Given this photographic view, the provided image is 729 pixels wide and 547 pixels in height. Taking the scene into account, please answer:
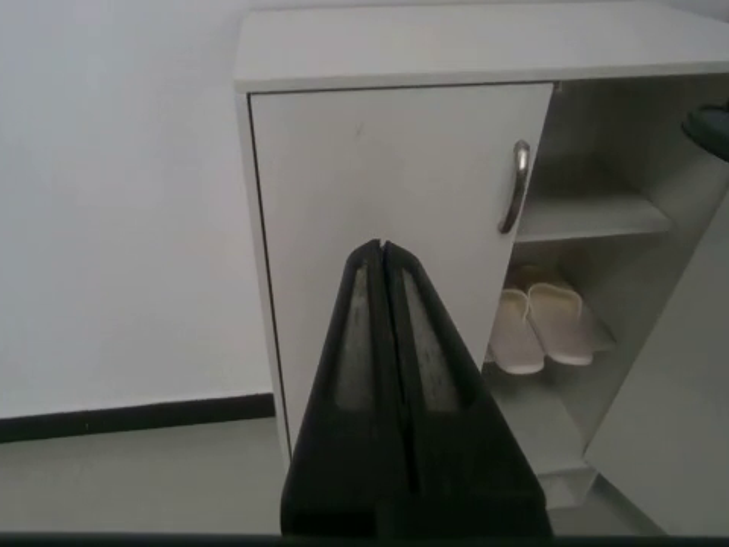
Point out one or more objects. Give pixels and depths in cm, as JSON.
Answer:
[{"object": "top shelf", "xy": [586, 213], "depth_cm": 64.4}]

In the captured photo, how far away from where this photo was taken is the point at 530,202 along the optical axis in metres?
0.650

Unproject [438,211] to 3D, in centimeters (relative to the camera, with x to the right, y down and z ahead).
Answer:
(6.4, -5.4, 44.4)

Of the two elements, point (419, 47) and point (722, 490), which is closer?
point (419, 47)

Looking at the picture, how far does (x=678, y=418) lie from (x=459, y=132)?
51.4 cm

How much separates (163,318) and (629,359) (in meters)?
0.719

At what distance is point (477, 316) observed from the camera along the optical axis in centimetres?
54.1

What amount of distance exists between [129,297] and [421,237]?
544 millimetres

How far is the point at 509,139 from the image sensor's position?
41.6cm

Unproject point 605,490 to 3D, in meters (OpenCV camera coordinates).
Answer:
(0.444, 0.401, 0.933)

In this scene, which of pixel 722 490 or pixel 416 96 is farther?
pixel 722 490

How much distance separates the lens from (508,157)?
0.426m

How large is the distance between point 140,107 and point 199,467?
2.132ft

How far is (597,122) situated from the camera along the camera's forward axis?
74.6 cm

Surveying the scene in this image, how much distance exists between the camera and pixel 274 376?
1.704 ft

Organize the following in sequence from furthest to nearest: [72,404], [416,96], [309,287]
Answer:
[72,404], [309,287], [416,96]

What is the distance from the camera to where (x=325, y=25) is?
49.5 cm

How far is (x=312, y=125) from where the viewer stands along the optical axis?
36.9cm
